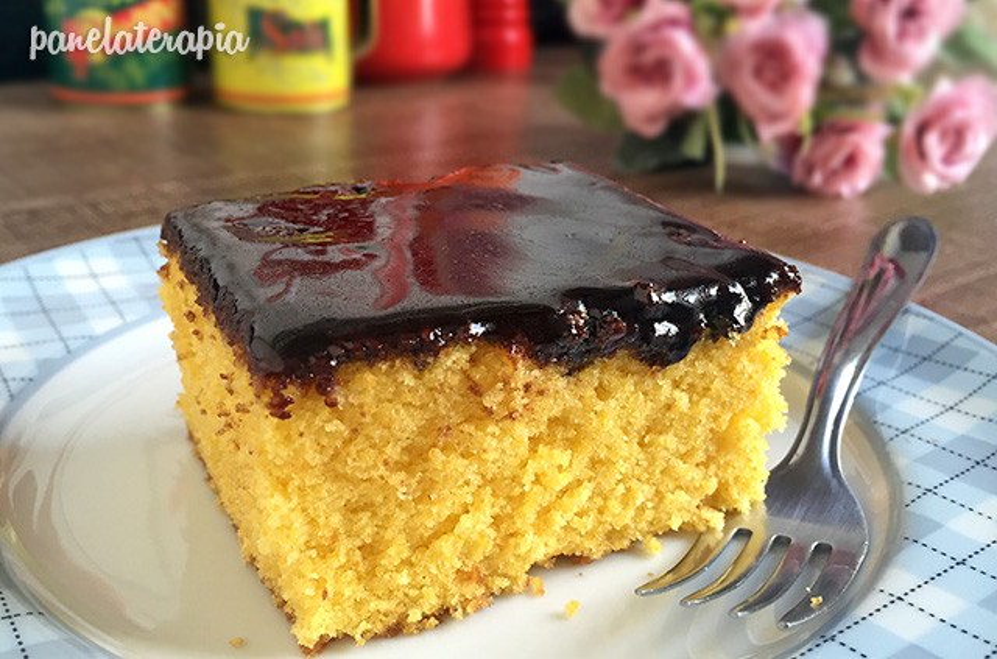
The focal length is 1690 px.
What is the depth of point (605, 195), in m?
0.317
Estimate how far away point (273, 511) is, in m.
0.270
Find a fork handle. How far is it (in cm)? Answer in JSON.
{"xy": [862, 332], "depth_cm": 32.9}
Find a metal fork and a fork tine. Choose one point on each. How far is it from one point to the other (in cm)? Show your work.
Metal fork: at (813, 465), depth ≈ 31.0 cm
Fork tine: at (694, 560), depth ≈ 29.4 cm
Gap in the image plane ≈ 2.8 cm
Depth gap = 31.0 - 29.4 = 1.6 cm
Total distance = √(gap in the image plane² + depth gap²) = √(2.8² + 1.6²) = 3.2 cm
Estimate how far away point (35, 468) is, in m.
0.310
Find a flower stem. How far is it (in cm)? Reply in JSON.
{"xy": [717, 147], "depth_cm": 44.5}
